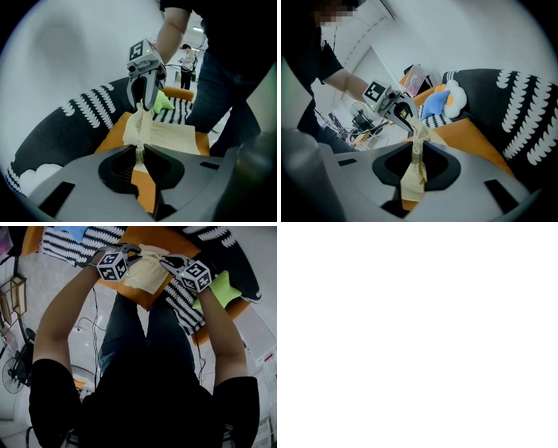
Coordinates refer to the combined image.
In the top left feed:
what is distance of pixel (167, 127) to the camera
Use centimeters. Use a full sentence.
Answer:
Pixel (167, 127) lies at roughly 25.1 cm from the camera.
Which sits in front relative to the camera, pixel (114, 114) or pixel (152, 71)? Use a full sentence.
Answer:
Looking at pixel (114, 114) and pixel (152, 71), what sits nearer the lens is pixel (152, 71).
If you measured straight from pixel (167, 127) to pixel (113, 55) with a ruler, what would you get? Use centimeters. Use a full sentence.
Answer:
The estimated distance from pixel (113, 55) to pixel (167, 127) is 56.0 cm.
